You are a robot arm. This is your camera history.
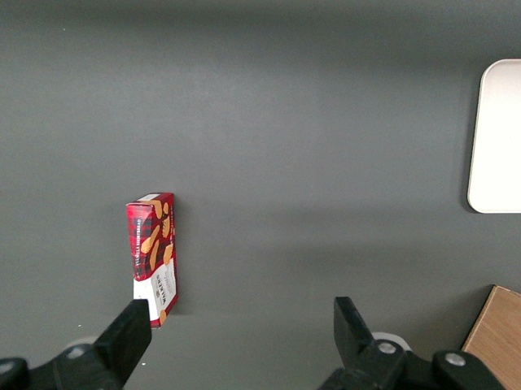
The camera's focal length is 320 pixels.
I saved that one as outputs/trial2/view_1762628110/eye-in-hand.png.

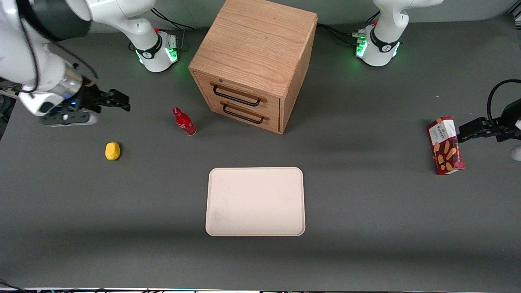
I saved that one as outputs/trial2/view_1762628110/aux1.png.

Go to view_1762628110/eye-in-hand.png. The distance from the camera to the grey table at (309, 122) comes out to 52.5 centimetres.
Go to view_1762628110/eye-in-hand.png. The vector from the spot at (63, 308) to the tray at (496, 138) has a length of 81.7 centimetres.
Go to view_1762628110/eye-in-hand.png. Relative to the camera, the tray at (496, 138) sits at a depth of 53.3 centimetres.
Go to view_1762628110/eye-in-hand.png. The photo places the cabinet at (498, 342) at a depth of 52.9 centimetres.
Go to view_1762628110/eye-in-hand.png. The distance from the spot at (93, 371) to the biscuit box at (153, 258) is 40.2 centimetres.
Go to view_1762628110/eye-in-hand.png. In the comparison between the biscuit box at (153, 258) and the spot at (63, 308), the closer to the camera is the biscuit box at (153, 258).
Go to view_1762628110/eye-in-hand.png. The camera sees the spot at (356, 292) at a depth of 58.6 centimetres.
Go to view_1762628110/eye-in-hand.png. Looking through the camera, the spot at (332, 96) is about 51.9 centimetres away.
